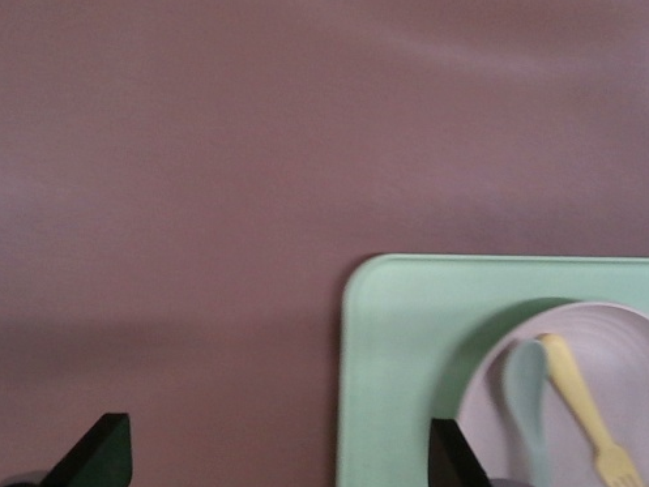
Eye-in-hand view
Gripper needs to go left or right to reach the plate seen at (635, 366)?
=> Right
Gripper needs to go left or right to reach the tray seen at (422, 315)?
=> Right
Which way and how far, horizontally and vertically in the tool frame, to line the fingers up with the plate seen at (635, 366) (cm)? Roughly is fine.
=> 25 centimetres to the right, 4 centimetres down
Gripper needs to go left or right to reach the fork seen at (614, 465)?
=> Right
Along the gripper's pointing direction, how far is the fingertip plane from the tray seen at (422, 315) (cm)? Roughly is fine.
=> 19 centimetres
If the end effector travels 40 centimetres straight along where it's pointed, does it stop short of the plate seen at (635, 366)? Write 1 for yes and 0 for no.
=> 0
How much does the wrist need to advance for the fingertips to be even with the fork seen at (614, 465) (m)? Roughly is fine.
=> 0.20 metres
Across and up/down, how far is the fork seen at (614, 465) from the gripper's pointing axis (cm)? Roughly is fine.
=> 23 centimetres to the right, 11 centimetres down
